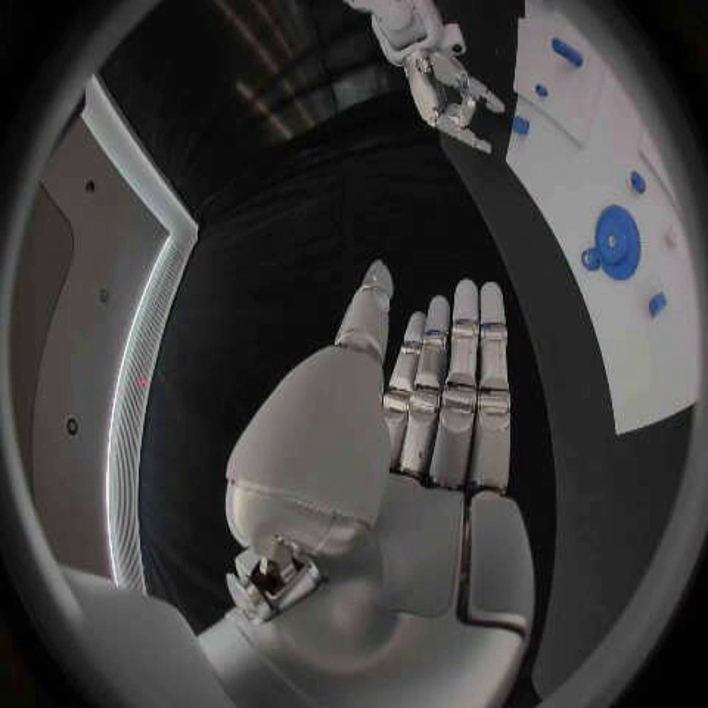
How far is pixel (226,391) from where the picture was taken?
=> ~741 millimeters
which is nearer, pixel (422,266) or pixel (198,304)
=> pixel (422,266)
Tell me if pixel (415,260) is farther away than pixel (275,198).
=> no
please estimate depth for pixel (404,223)
=> ~805 millimeters
What is the Euclidean distance between pixel (404,223) and pixel (415,260)?
=> ~189 millimeters
Range to pixel (444,254)?
=> ~695 millimeters
